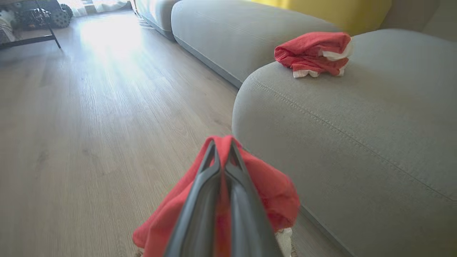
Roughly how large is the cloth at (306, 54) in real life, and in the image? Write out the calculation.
Real size ≈ 17.7 cm
Edges: (275, 56), (351, 53)
Apparent size = √((351 - 275)² + (56 - 53)²) = 76 px
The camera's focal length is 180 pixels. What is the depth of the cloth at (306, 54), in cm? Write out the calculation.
Depth = focal length · real size / apparent size = 180 · 17.7 / 76 = 41.9 cm
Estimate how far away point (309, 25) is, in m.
0.809
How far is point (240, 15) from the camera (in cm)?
91.8
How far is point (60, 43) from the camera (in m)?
1.708
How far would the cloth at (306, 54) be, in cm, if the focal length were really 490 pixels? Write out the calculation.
Depth = focal length · real size / apparent size = 490 · 17.7 / 76 = 114.1 cm
